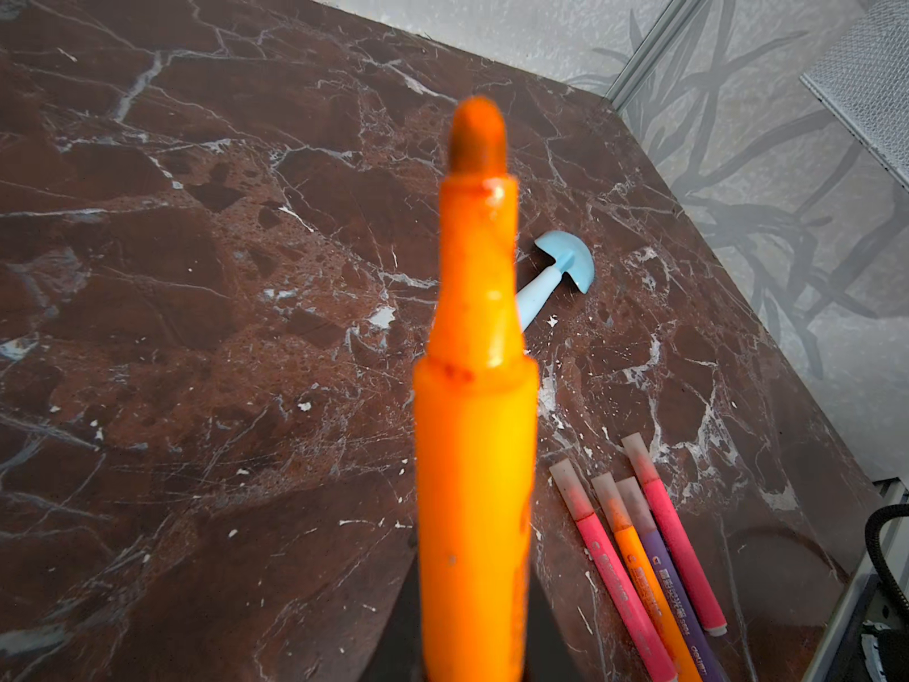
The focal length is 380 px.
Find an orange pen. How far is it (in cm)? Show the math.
Position in the image: (474, 377)
Endpoints: (415, 389), (537, 389)
Apparent span = 537 − 415 = 122 px
True span ≈ 1.8 cm
Distance = focal length × true span ÷ apparent span = 380 × 1.8 ÷ 122 = 5.6 cm
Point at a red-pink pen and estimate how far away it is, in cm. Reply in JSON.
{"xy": [683, 555], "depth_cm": 27.6}
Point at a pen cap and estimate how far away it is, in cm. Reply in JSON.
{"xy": [562, 470], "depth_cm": 26.6}
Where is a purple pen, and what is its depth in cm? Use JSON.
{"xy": [633, 498], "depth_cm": 28.3}
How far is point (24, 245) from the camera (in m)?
0.19
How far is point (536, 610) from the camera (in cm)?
7.1
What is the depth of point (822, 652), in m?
0.31
